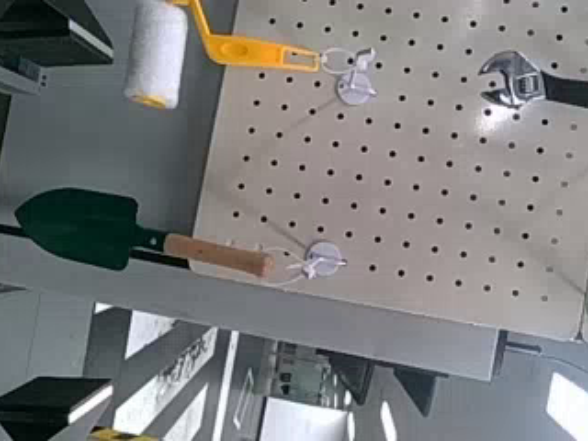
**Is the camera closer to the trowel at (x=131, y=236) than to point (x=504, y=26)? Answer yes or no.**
Yes

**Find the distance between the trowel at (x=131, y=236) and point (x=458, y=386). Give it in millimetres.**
2965 millimetres

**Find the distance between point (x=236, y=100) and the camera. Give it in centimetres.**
41.2 centimetres

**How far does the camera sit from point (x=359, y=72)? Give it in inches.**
15.7 inches

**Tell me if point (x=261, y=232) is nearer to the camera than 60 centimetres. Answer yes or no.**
Yes

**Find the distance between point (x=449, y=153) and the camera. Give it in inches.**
15.4 inches

